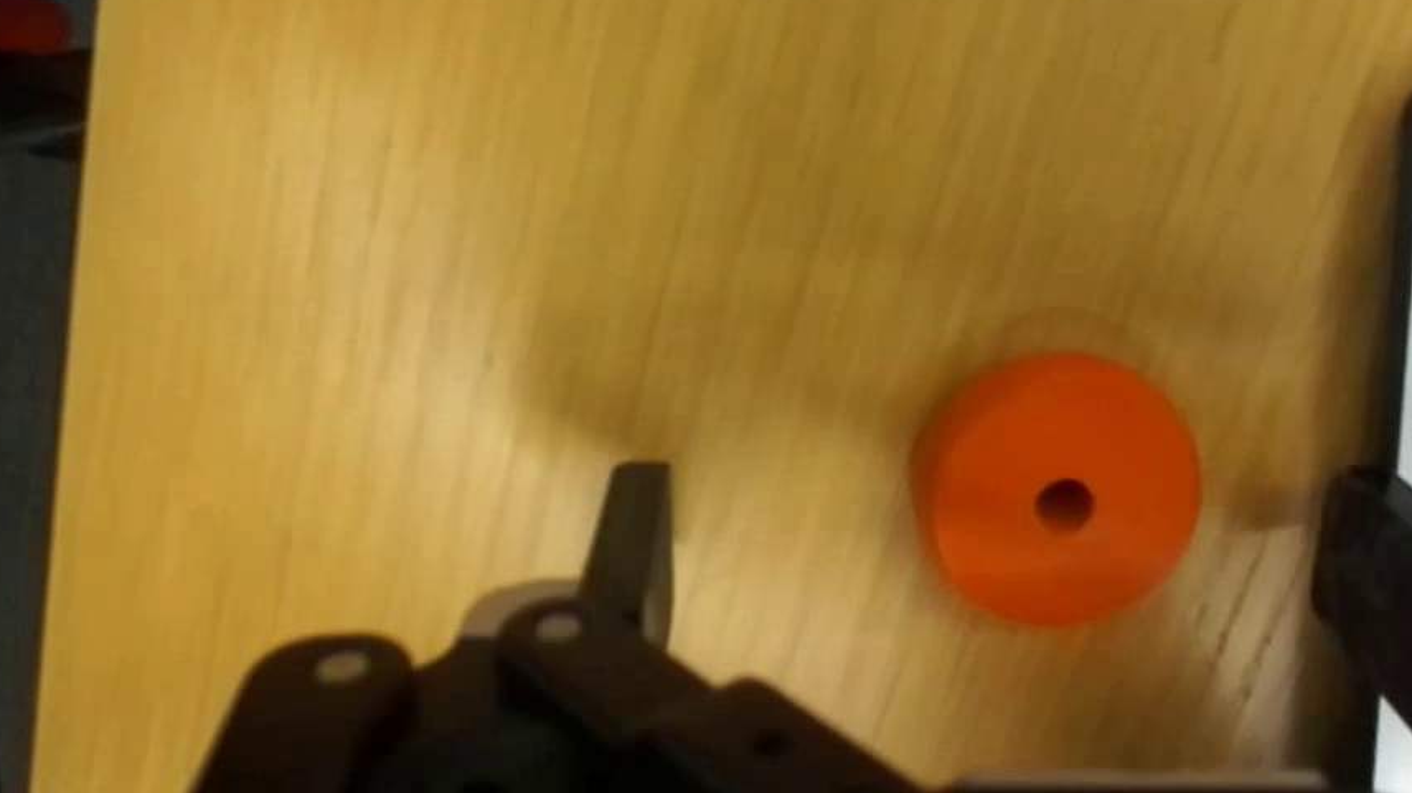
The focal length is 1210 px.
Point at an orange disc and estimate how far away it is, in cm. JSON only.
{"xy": [1056, 459], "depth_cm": 15.4}
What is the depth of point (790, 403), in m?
0.16
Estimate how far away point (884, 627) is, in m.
0.17
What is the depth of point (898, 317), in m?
0.16
